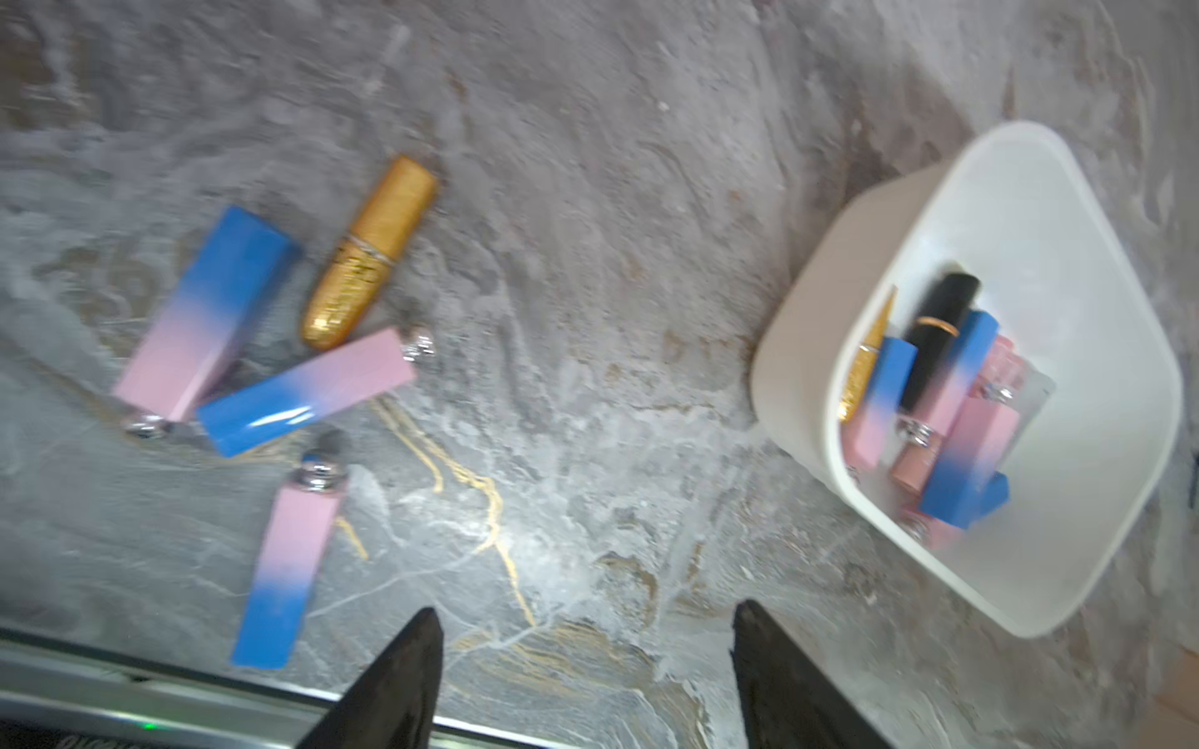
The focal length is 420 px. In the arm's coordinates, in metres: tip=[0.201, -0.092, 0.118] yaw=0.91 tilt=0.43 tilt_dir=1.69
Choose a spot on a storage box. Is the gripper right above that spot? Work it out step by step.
Storage box: at (1071, 214)
Spot straight below the gripper: (519, 459)
Gap right in the image ~ 0.244 m
Gap up in the image ~ 0.103 m
Image right, in the arm's axes = (cos(yaw), sin(yaw)) = (cos(0.91), sin(0.91)) = (0.614, 0.790)
Image up, in the arm's axes = (-sin(yaw), cos(yaw)) = (-0.790, 0.614)
Move = gap right * image right + gap up * image up = 0.244 * (0.614, 0.790) + 0.103 * (-0.790, 0.614) = (0.068, 0.256) m
New position = tip + move = (0.201, -0.092) + (0.068, 0.256) = (0.269, 0.164) m
Length of the move = sqrt(0.068**2 + 0.256**2) = 0.265 m
Lined up (within 0.02 m)? 0.265 >= 0.02, so no
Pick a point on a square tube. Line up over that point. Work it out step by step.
Square tube: at (289, 563)
Spot straight below the gripper: (519, 459)
Gap right in the image ~ -0.089 m
Gap up in the image ~ -0.022 m
Image right, in the arm's axes = (cos(yaw), sin(yaw)) = (cos(0.91), sin(0.91)) = (0.614, 0.790)
Image up, in the arm's axes = (-sin(yaw), cos(yaw)) = (-0.790, 0.614)
Move = gap right * image right + gap up * image up = -0.089 * (0.614, 0.790) + (-0.022) * (-0.790, 0.614) = (-0.037, -0.084) m
New position = tip + move = (0.201, -0.092) + (-0.037, -0.084) = (0.164, -0.176) m
Length of the move = sqrt((-0.037)**2 + (-0.084)**2) = 0.092 m
Lined up to begin with (within 0.02 m)? 0.092 >= 0.02, so no
